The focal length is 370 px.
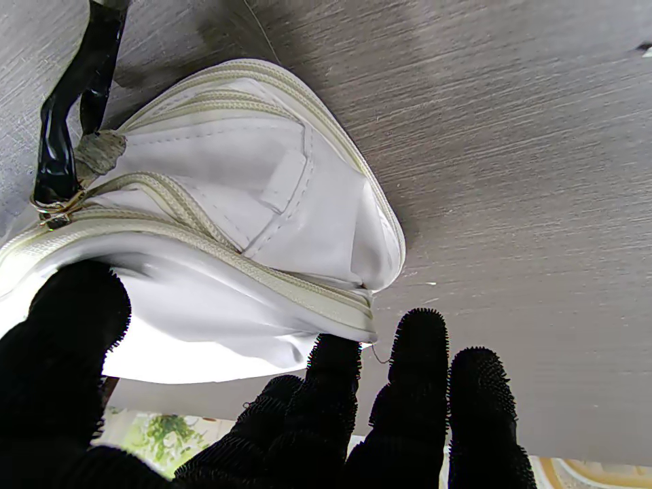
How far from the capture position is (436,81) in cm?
13.1

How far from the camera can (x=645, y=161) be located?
14.2 centimetres

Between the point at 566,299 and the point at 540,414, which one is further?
the point at 540,414

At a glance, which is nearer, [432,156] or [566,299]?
[432,156]

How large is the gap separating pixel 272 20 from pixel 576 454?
519mm

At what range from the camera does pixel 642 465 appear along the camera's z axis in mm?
410

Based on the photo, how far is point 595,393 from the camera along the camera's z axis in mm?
296

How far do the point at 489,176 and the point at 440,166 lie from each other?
0.02 meters

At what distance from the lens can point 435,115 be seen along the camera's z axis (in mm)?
140

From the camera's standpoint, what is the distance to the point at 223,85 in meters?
0.12

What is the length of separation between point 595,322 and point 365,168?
169 mm

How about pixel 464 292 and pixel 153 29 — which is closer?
pixel 153 29

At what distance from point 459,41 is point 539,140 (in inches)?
1.89

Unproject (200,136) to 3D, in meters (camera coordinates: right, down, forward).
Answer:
(-0.041, -0.035, 0.118)

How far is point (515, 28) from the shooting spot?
0.12m

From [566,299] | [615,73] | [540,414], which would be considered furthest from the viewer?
[540,414]

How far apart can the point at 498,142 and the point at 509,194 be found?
0.090 feet

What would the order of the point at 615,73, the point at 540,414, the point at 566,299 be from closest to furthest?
1. the point at 615,73
2. the point at 566,299
3. the point at 540,414

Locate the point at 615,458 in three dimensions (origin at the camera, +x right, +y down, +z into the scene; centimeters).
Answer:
(30.0, 22.3, 40.8)

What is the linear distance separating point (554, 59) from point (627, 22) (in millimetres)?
17

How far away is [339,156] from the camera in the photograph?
14.0cm

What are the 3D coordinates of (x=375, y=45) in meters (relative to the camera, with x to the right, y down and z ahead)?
(0.015, -0.064, 0.124)
